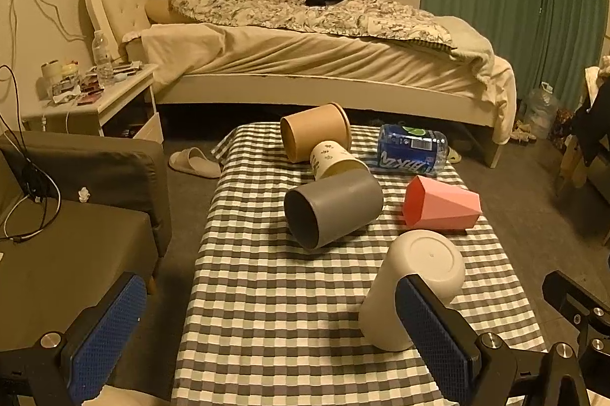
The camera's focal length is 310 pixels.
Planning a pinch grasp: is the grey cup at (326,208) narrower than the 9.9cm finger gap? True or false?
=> True
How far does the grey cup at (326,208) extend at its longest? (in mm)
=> 117
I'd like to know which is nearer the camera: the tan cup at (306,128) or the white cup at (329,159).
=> white cup
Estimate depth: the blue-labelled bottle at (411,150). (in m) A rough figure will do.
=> 0.43
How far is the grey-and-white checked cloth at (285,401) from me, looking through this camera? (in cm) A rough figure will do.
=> 21
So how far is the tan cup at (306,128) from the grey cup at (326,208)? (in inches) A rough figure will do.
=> 7
